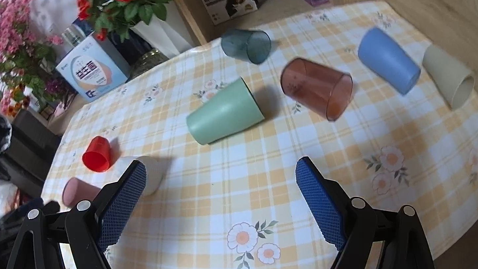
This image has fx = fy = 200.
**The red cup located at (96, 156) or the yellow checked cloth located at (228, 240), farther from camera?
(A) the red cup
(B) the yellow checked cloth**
A

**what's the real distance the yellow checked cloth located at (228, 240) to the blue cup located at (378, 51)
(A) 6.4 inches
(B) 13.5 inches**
B

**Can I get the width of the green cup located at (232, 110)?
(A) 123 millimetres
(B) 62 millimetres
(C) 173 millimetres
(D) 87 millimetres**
B

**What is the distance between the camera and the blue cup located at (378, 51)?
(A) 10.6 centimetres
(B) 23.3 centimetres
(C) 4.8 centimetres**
B

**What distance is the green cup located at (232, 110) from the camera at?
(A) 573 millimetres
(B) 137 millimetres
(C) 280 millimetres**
C

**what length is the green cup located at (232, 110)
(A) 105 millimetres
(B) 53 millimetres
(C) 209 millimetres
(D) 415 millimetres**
A

